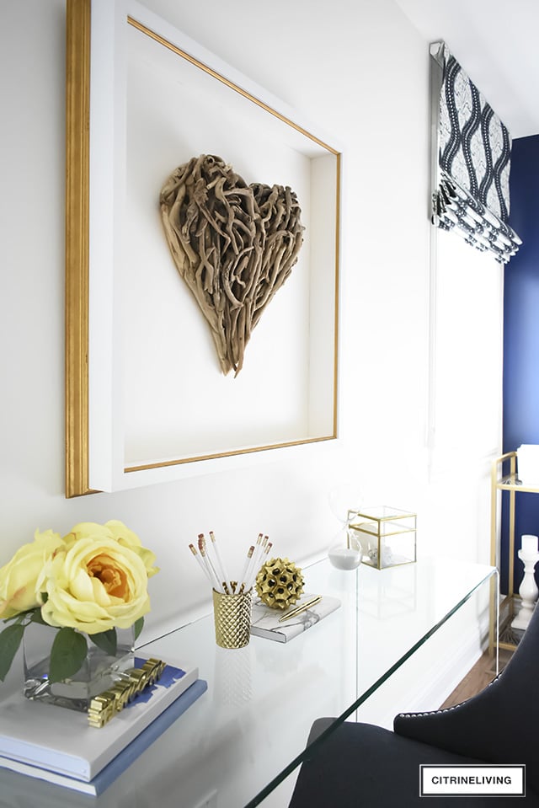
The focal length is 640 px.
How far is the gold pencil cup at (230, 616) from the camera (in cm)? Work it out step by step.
Opposite edges: (233, 594), (233, 649)
Real size across the view ≈ 9.6 cm
Apparent size = 649 − 594 = 55 px
Distance from the camera = focal length × real size ÷ apparent size = 640 × 9.6 ÷ 55 = 111.7 cm
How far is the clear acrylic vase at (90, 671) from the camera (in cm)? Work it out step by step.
Opposite edges: (22, 662), (133, 662)
Real size across the view ≈ 14.6 cm
Apparent size = 133 − 22 = 111 px
Distance from the camera = focal length × real size ÷ apparent size = 640 × 14.6 ÷ 111 = 84.2 cm
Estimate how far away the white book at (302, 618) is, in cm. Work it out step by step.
Opposite edges: (251, 620), (340, 607)
Real size across the view ≈ 17.2 cm
Apparent size = √((340 − 251)² + (620 − 607)²) = 90 px
Distance from the camera = focal length × real size ÷ apparent size = 640 × 17.2 ÷ 90 = 122.3 cm
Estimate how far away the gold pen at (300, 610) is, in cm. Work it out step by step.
Opposite edges: (278, 620), (322, 598)
Real size across the view ≈ 9.7 cm
Apparent size = √((322 − 278)² + (620 − 598)²) = 49 px
Distance from the camera = focal length × real size ÷ apparent size = 640 × 9.7 ÷ 49 = 126.7 cm
